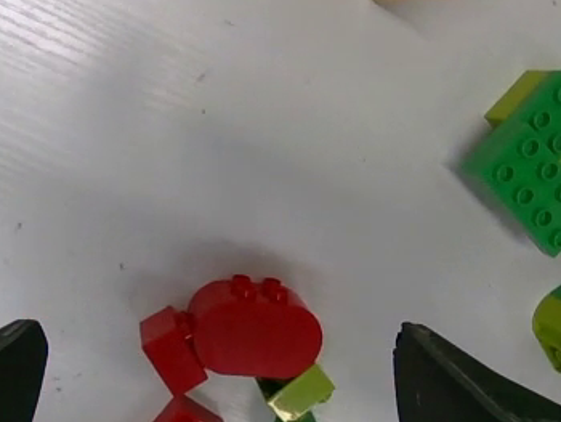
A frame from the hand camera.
Comparing the surface at column 411, row 411 with the surface at column 24, row 146, the object at greater depth is the surface at column 24, row 146.
The image puts the surface at column 257, row 220 at a depth of 31.7 centimetres.
Seen from the camera, the surface at column 497, row 167 lies at a depth of 29.9 centimetres.
The surface at column 385, row 321 sits 34.7 centimetres from the camera.
The depth of the surface at column 26, row 45 is 27.4 centimetres.
